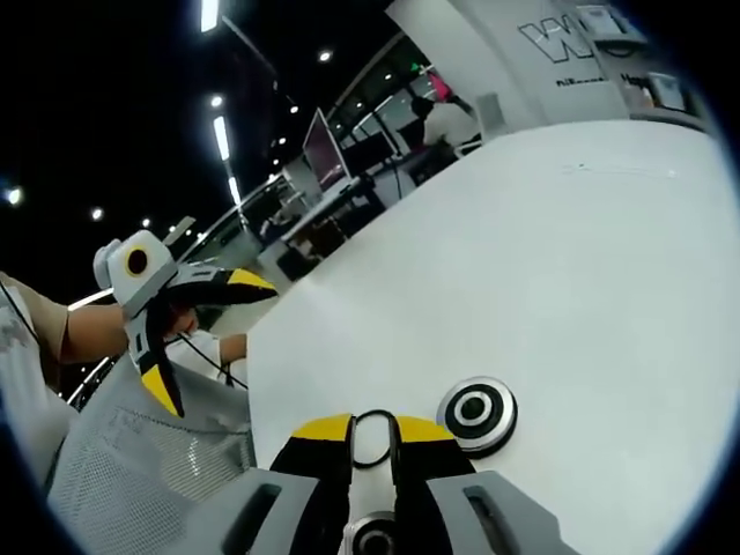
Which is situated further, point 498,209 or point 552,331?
point 498,209

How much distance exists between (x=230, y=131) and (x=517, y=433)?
3.718 m

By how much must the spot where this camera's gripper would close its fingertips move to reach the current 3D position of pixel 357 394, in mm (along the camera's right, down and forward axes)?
(-17, 21, 58)

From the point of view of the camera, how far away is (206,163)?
2.588m

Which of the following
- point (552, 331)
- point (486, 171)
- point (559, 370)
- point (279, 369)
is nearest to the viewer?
point (559, 370)

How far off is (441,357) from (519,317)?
6.6cm

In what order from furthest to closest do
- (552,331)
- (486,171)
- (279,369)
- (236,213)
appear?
(236,213)
(486,171)
(279,369)
(552,331)

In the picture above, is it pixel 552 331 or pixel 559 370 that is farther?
pixel 552 331

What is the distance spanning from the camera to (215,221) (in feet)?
13.301

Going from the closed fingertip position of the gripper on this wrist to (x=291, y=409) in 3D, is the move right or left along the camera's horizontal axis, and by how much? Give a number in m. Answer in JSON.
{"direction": "left", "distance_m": 0.084}

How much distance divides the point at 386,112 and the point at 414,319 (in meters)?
4.173

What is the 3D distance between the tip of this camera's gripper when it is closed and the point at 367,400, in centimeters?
5.4

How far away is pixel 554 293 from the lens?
0.482ft

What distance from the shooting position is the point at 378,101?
119.79 inches

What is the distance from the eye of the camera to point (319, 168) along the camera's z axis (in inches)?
30.01

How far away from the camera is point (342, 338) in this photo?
0.264m

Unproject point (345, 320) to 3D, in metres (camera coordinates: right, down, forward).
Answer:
(-0.034, 0.034, 0.292)

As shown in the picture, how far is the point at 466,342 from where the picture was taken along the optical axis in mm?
167

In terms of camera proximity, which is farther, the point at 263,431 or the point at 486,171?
the point at 486,171

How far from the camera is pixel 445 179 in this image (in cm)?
59.7

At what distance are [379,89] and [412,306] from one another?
13.445 feet

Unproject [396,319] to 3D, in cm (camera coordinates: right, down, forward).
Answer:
(2.2, 2.7, 23.7)

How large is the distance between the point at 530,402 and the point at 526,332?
52 mm

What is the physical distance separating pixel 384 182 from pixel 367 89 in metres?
2.520

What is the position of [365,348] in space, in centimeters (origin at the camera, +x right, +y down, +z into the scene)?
(-0.7, 5.3, 22.7)

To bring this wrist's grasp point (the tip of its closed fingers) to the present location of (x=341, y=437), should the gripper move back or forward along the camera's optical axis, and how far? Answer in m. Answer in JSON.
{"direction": "back", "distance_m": 0.039}

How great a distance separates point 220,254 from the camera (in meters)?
4.048
